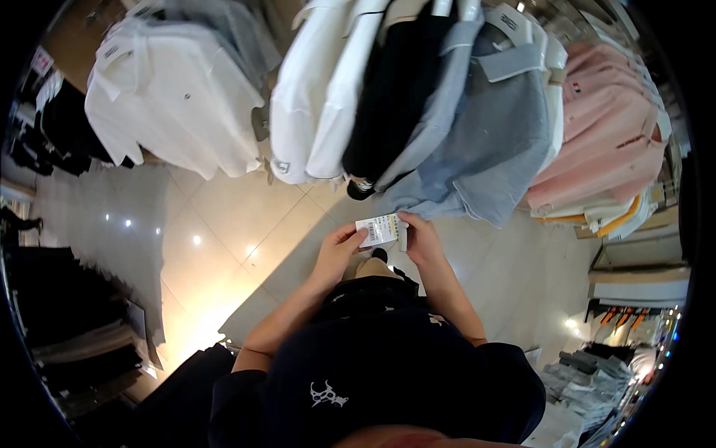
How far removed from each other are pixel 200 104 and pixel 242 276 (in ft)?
3.57

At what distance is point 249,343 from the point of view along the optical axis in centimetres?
33.3

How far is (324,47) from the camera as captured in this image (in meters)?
0.23

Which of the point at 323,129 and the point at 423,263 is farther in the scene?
the point at 423,263

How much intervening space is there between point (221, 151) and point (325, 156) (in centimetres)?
49.5

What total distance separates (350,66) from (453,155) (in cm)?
34.0

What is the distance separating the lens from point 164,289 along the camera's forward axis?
1.18 m

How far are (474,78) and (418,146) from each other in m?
0.19

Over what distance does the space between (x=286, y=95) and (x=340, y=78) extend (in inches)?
2.88

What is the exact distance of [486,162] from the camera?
1.290 ft

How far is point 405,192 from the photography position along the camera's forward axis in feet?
1.42

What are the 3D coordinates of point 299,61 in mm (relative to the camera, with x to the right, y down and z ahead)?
(-58, -184, 235)

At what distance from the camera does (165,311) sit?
1.14 meters

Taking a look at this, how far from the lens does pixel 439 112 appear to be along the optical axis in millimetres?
276

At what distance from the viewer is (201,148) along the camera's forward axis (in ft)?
2.11

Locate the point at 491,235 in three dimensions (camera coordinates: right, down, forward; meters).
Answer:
(1.016, 0.176, 1.370)

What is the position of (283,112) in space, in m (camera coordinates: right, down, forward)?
(-0.088, -0.137, 0.292)

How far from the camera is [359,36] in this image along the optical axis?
23.3 cm

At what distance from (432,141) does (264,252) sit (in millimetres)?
1193
